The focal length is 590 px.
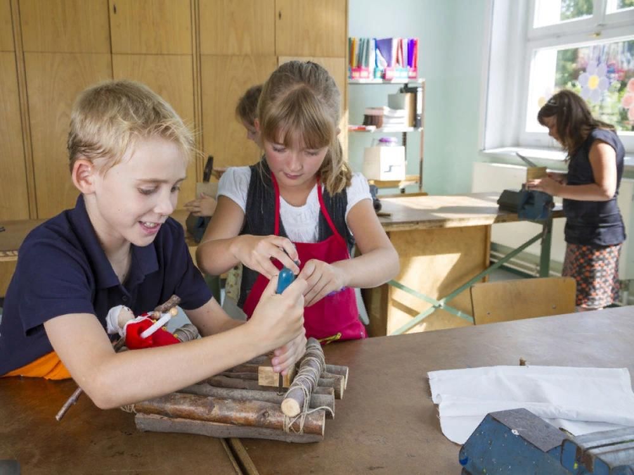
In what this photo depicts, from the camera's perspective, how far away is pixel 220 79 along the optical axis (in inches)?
186

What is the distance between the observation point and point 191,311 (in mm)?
1447

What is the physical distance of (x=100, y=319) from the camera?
4.03ft

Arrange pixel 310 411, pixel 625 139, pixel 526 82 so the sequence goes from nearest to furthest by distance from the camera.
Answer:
pixel 310 411, pixel 625 139, pixel 526 82

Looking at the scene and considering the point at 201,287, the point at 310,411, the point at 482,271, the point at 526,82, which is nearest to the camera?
the point at 310,411

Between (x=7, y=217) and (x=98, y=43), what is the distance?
1.49 metres

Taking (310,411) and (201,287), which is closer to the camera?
(310,411)

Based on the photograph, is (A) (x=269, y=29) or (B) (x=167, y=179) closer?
(B) (x=167, y=179)

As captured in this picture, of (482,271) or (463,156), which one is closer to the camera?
(482,271)

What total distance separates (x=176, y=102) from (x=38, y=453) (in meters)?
3.99

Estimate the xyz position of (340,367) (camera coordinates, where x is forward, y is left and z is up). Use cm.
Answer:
(126, -5, -28)

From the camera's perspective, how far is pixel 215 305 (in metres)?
1.45

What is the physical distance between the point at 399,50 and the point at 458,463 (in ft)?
15.3

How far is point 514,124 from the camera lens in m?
5.49

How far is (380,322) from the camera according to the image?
3.56 m

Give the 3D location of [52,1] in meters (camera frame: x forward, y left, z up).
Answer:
(4.27, 1.93, 1.72)

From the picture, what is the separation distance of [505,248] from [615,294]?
2110 millimetres

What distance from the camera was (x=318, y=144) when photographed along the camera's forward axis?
157cm

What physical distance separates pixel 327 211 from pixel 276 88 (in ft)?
1.31

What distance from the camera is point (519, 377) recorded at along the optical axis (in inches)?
50.2

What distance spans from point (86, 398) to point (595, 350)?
3.97 feet

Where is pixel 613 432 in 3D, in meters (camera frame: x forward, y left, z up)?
(0.70, -0.35, -0.23)

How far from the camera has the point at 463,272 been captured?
3.64 meters
